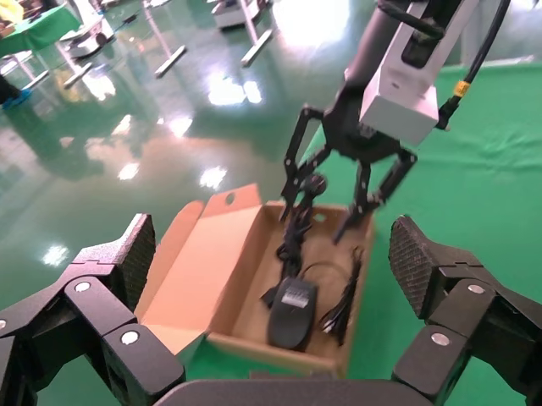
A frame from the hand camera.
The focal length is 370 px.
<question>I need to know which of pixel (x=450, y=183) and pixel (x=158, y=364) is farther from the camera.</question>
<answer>Pixel (x=450, y=183)</answer>
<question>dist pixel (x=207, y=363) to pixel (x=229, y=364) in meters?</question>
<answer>~0.035 metres</answer>
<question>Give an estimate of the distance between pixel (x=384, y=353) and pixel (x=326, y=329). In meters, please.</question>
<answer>~0.073 metres</answer>
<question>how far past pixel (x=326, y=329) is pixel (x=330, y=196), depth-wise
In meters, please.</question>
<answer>~0.172 metres</answer>
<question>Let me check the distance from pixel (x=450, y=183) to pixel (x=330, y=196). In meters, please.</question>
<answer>~0.188 metres</answer>
